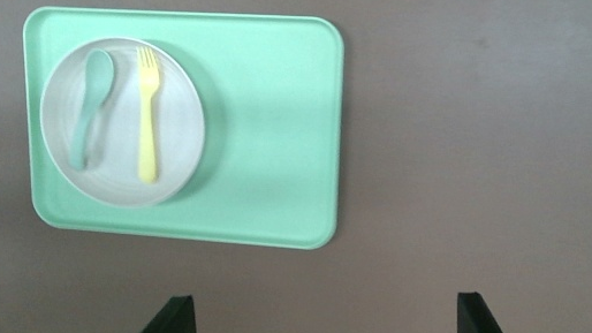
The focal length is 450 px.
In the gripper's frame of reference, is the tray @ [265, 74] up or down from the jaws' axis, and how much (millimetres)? The up/down offset of the tray @ [265, 74] from the tool axis, in the gripper's own frame, is 93 millimetres up.
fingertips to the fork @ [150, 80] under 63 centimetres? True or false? True.
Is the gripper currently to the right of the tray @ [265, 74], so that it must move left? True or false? True.
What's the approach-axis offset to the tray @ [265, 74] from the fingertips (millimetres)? That'd be 359 millimetres.
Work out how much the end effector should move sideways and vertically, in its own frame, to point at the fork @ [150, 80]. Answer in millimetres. Move 227 millimetres to the left and 87 millimetres up.
